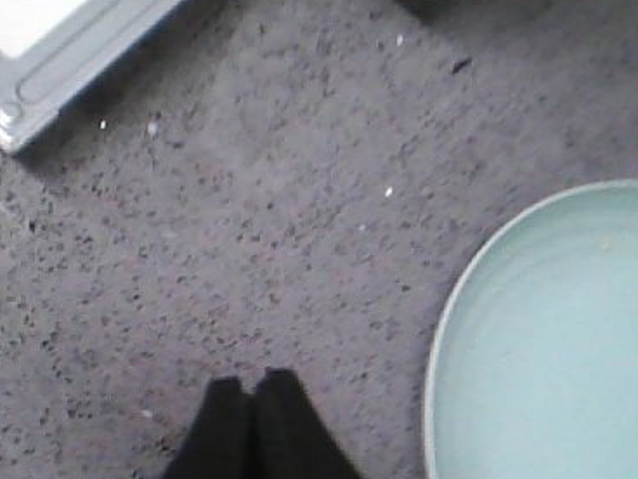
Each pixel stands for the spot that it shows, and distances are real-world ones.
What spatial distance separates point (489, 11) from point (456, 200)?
3.59 inches

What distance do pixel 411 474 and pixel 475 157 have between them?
125 millimetres

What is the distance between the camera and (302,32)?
1.090ft

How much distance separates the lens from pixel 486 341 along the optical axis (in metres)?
0.31

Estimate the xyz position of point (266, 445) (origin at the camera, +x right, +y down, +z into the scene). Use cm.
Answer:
(-0.6, 2.2, 9.3)

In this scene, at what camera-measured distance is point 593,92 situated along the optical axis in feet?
1.22

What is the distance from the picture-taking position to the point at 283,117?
0.32 m

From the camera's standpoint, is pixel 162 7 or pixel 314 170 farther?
pixel 314 170

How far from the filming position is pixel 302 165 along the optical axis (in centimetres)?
31.4

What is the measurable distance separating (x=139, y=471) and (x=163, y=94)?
0.13m

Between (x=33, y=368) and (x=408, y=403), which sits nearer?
(x=33, y=368)

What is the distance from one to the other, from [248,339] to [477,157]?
121mm

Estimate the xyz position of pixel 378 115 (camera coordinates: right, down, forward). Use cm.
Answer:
(2.3, -4.8, 33.2)

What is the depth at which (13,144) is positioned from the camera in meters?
0.25

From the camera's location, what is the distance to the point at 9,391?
10.04 inches

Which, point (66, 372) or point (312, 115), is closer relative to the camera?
point (66, 372)

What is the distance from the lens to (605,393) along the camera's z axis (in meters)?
0.32

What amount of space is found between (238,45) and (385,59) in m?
0.06

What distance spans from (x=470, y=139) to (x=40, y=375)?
0.611 ft

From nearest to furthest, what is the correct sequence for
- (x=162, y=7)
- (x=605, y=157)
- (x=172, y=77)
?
(x=162, y=7) < (x=172, y=77) < (x=605, y=157)

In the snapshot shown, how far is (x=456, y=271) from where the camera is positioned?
12.67 inches

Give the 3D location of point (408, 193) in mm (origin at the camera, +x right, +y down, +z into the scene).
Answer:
(33, -17, 325)

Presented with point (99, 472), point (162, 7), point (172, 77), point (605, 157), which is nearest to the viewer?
point (99, 472)
